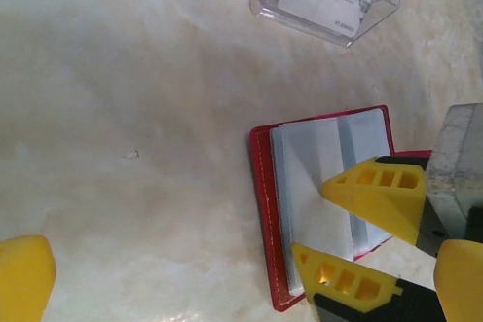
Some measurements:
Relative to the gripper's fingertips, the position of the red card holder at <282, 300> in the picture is lower.
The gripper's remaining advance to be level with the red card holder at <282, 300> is 7 cm.
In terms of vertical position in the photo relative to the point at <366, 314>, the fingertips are further up.
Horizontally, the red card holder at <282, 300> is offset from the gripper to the right.
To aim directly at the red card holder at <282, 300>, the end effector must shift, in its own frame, down.
